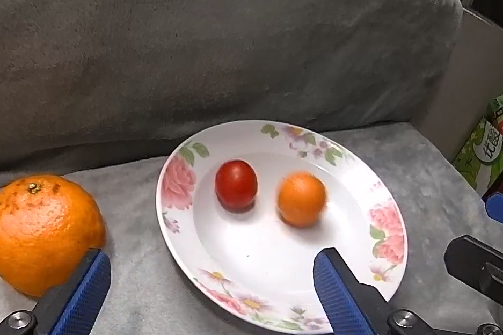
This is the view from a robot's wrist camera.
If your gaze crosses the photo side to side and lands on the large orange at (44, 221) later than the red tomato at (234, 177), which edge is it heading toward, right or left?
Left.
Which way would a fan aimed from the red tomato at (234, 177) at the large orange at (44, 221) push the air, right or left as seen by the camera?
Left.
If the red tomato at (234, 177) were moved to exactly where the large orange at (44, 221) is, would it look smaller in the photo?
No.
